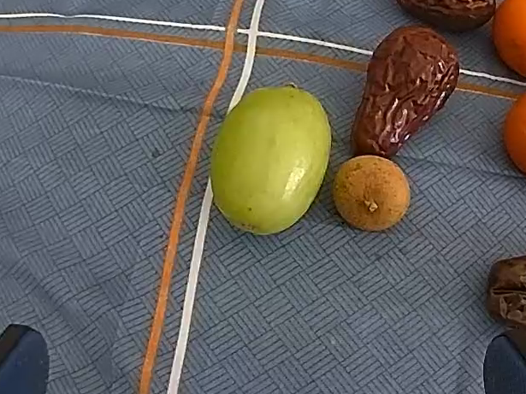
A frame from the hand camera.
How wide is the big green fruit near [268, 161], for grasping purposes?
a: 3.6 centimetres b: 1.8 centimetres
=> a
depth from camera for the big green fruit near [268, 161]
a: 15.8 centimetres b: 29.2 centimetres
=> a
